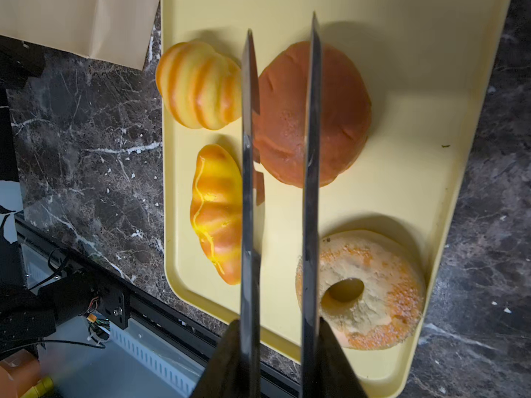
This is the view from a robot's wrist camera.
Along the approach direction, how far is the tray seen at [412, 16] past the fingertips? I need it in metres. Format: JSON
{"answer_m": 0.132}

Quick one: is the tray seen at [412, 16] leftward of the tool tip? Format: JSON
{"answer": false}

